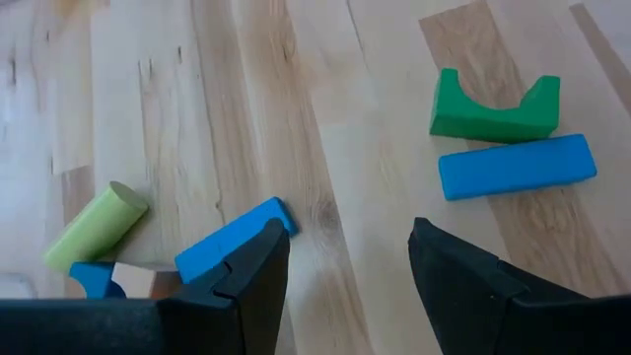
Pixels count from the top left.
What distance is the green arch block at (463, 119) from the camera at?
around 17.3 cm
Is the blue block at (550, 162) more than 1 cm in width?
yes
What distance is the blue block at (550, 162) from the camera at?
around 17.0 cm
